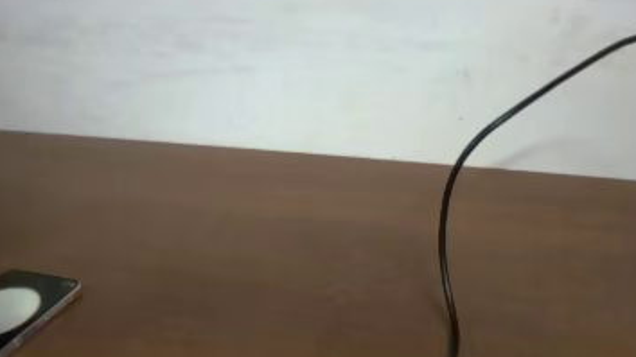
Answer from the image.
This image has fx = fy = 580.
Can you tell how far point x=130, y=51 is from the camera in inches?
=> 27.2 inches.
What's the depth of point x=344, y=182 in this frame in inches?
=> 23.2 inches.
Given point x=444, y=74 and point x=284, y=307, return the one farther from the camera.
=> Point x=444, y=74.
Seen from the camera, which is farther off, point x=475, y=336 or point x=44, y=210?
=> Point x=44, y=210.
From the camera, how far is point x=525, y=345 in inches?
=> 13.8 inches.
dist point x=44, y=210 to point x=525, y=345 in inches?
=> 17.9 inches.
